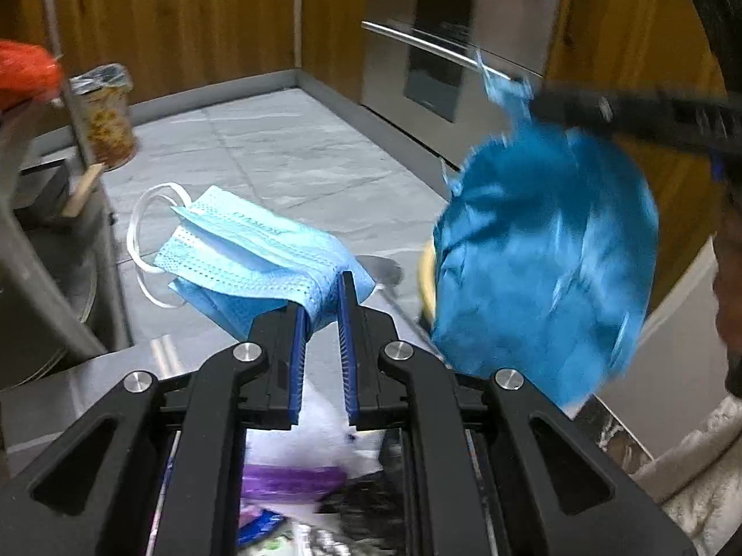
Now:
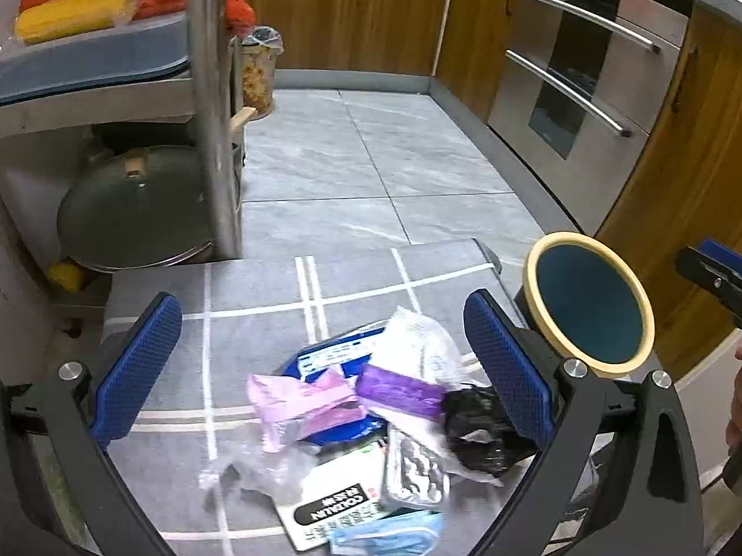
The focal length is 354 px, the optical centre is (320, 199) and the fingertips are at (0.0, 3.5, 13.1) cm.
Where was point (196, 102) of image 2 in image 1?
out of view
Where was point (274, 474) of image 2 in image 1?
out of view
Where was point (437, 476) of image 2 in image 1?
out of view
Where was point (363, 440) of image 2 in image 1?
[269, 535]
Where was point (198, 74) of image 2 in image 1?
out of view
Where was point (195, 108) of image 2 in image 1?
out of view
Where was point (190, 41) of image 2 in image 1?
out of view
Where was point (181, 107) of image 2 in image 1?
out of view
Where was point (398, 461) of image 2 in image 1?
out of view
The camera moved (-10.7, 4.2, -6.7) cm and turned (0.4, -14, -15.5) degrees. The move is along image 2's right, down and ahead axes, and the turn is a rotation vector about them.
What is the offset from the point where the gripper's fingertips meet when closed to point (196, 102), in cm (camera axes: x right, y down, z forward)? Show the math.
In image 1: out of view, so can't triangulate
Depth by eye ≈ 30.6 cm
Right of the camera ≈ -11.5 cm
Down from the camera ≈ -9.0 cm
Offset = (right, down, depth) - fingertips = (-11.5, -9.0, 30.6) - (0.0, 3.5, 13.1) = (-11.5, -12.5, 17.5) cm
Would closing now pinch that exact spot? no
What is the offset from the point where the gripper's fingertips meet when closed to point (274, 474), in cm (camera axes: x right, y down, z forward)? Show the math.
In image 1: out of view, so can't triangulate
Depth by eye ≈ 22.4 cm
Right of the camera ≈ -3.8 cm
Down from the camera ≈ 22.7 cm
Offset = (right, down, depth) - fingertips = (-3.8, 22.7, 22.4) - (0.0, 3.5, 13.1) = (-3.8, 19.2, 9.3) cm
Would closing now pinch that exact spot? no
